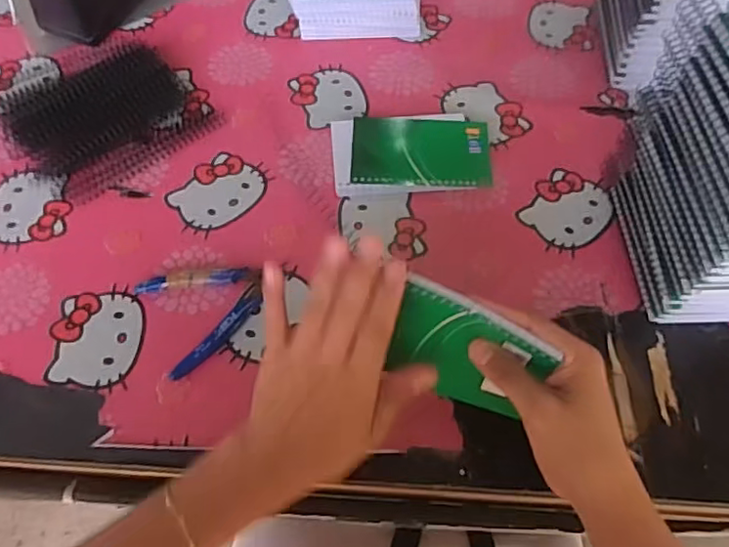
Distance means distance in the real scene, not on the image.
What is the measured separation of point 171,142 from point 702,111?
1.474 feet

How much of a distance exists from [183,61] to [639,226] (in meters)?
0.479

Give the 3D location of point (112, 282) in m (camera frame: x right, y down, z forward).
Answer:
(-0.213, 0.006, 0.507)

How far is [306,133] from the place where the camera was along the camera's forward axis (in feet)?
1.903

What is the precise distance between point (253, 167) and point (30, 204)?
0.204 metres

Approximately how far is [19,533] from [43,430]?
959 mm

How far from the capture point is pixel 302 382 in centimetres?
38.6

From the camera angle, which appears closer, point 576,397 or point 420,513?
point 576,397

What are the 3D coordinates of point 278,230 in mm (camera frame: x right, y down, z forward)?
(-76, -40, 529)

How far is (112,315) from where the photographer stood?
1.622 ft

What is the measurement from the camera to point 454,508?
47.2 cm

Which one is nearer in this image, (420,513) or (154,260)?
(420,513)

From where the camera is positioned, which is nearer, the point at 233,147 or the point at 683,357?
the point at 683,357

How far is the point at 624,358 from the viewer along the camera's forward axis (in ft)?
1.608

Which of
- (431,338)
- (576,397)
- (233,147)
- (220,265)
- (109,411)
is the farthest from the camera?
(233,147)

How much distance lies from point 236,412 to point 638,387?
0.308 meters

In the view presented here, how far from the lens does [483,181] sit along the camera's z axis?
0.554 m

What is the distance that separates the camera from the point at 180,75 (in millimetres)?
605

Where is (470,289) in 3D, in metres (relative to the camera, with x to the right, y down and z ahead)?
(0.088, 0.011, 0.511)

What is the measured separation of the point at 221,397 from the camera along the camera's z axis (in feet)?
1.536

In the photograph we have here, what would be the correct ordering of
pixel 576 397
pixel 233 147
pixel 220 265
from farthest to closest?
pixel 233 147, pixel 220 265, pixel 576 397

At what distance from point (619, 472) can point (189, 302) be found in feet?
1.098

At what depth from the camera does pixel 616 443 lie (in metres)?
0.374
